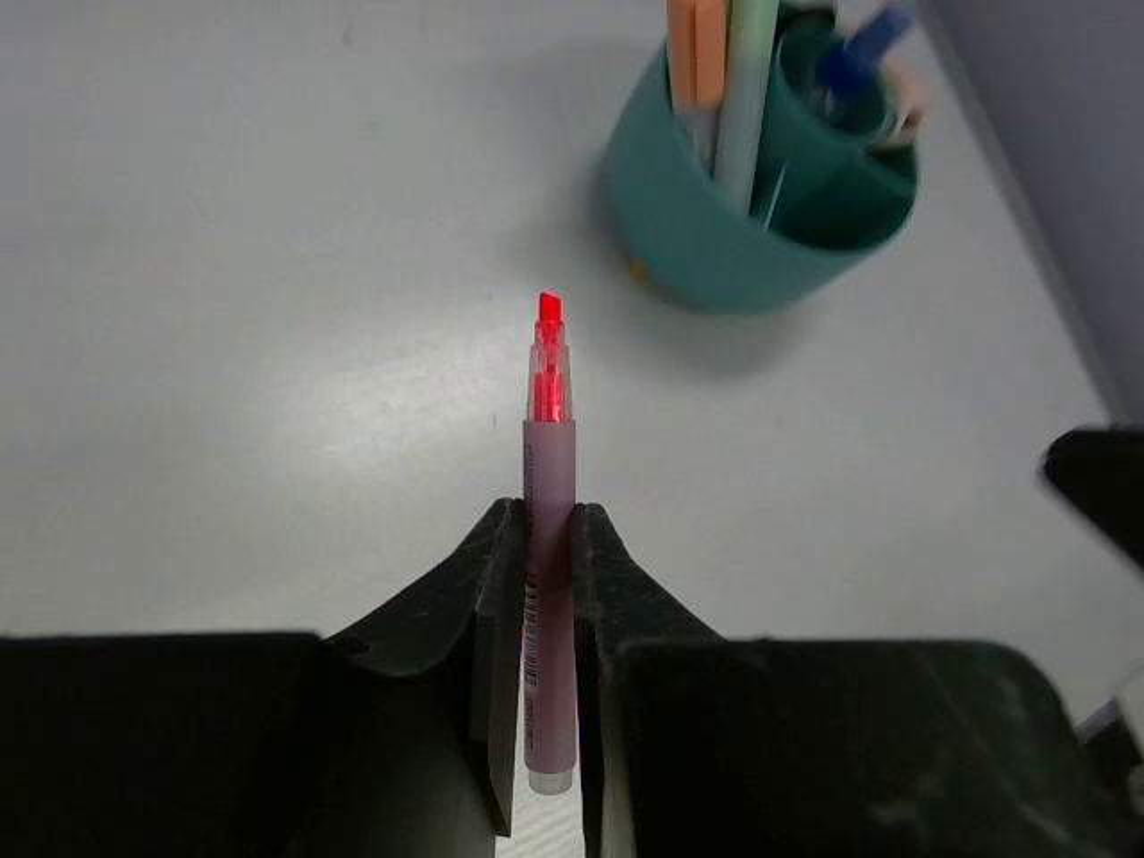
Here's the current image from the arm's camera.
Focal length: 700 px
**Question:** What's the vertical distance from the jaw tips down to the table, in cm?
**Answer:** ~17.3cm

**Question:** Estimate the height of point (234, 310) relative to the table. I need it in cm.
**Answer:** ~0.0cm

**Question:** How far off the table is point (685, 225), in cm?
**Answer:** ~6.5cm

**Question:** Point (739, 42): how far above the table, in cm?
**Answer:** ~12.1cm

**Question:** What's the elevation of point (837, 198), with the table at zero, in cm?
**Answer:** ~6.9cm

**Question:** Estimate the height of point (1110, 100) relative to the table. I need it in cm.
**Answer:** ~5.7cm

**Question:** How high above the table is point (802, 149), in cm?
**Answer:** ~10.2cm

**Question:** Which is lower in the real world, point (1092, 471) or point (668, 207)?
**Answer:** point (668, 207)

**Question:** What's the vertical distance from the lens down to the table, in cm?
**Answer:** ~31.4cm

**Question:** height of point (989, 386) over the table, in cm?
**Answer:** ~0.0cm

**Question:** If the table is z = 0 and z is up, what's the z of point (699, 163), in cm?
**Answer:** ~8.6cm

